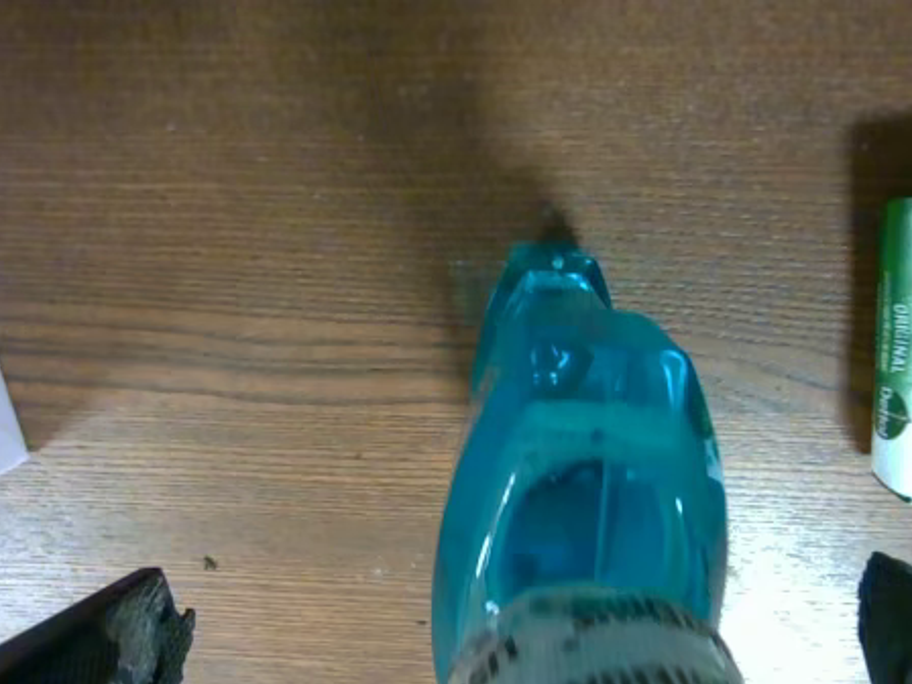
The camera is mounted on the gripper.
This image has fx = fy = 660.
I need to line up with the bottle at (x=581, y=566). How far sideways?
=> 1 centimeter right
